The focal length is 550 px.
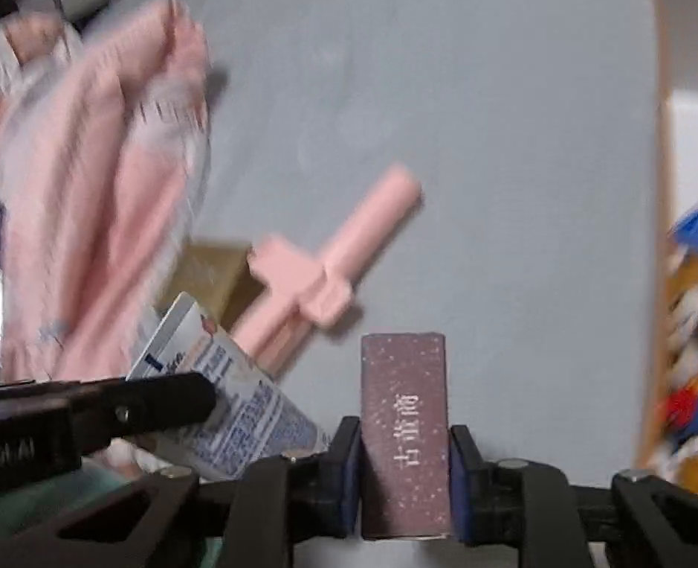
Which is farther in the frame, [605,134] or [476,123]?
[476,123]

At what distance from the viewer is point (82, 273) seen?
430mm

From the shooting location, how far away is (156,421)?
6.48 inches

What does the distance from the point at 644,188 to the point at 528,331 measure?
0.122m

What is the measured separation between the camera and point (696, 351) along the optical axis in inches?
7.48

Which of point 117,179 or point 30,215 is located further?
point 117,179

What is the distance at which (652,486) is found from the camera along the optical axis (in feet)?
0.257

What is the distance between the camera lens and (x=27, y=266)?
39.7 cm

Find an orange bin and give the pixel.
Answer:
(669, 211)

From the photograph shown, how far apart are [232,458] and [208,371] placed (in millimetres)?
37

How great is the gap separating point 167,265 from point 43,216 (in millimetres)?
116

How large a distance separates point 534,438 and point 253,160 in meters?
0.352

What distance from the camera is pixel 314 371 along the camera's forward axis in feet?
1.118

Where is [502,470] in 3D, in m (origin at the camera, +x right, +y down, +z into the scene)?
(0.028, 0.034, 0.094)

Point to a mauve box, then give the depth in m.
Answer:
(406,427), 0.134 m

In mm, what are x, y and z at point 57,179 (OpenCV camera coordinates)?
(-247, -88, 416)

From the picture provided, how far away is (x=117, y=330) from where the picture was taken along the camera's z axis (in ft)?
1.360

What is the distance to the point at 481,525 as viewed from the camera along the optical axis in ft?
0.288

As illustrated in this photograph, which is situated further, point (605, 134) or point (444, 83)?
point (444, 83)
